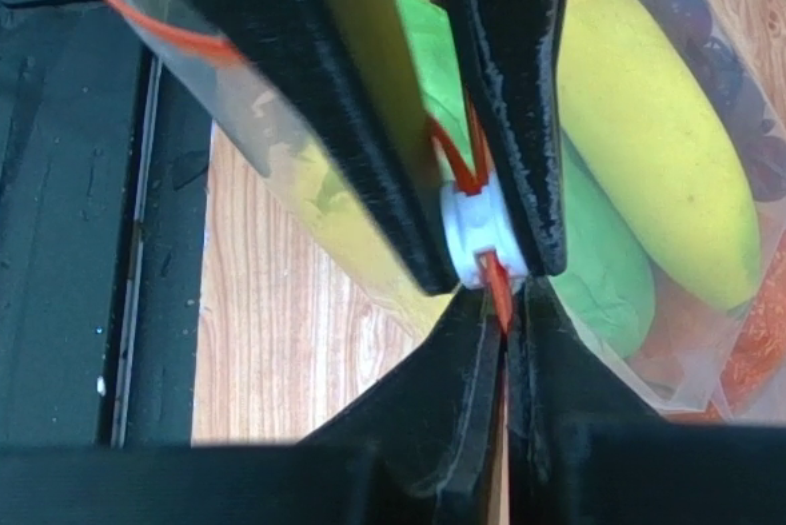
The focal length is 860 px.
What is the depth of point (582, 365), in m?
0.101
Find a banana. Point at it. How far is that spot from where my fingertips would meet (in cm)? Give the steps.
Where the fingertips would meet: pixel (499, 294), depth ≈ 14.9 cm
Banana: pixel (641, 122), depth ≈ 21.3 cm
Forward = object depth - fingertip depth = 21.3 - 14.9 = 6.4 cm
Right of the fingertips ≈ 3.5 cm
Down from the fingertips ≈ -3.5 cm
Distance = √(forward² + right² + down²) = √(6.4² + 3.5² + (-3.5)²) = 8.1 cm
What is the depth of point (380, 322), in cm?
36.0
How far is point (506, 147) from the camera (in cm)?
10.2
